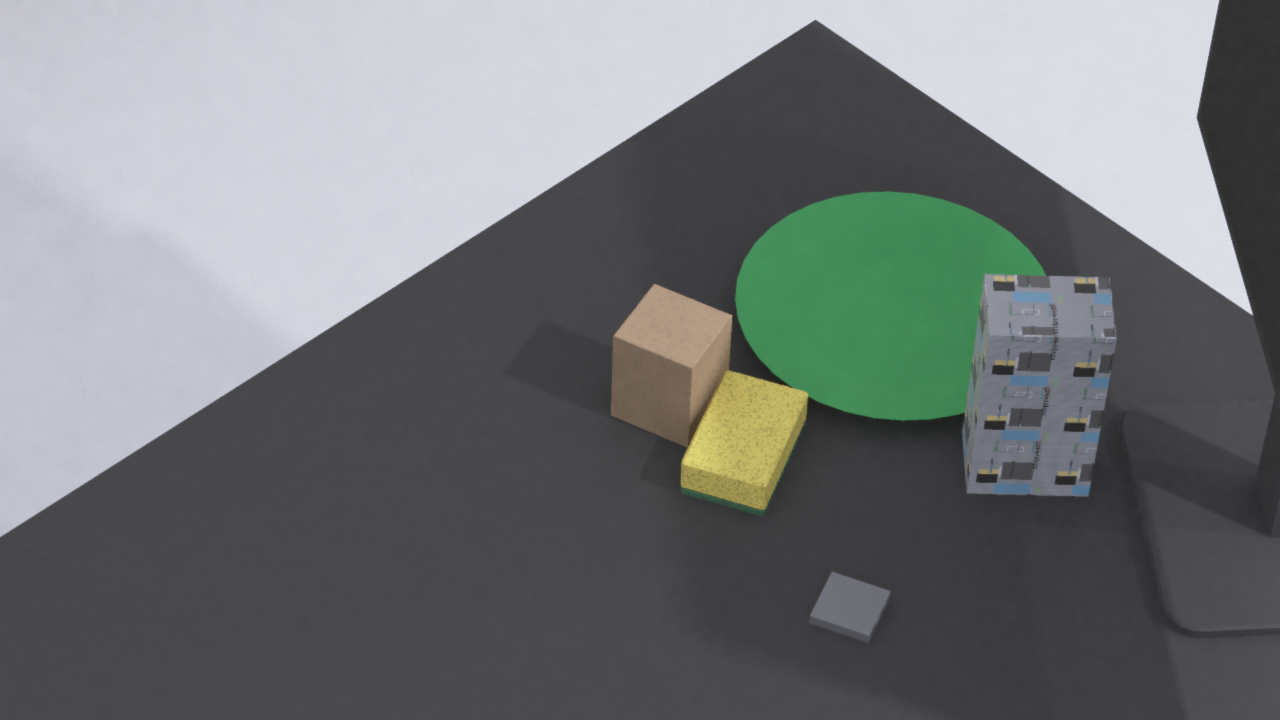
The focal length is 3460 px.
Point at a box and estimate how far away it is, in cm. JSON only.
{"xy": [1038, 384], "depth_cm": 247.2}
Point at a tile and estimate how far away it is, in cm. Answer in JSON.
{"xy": [850, 607], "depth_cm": 247.1}
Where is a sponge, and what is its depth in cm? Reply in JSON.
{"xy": [744, 443], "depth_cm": 254.1}
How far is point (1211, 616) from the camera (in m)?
2.47
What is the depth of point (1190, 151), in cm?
406.7
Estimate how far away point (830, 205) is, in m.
2.74
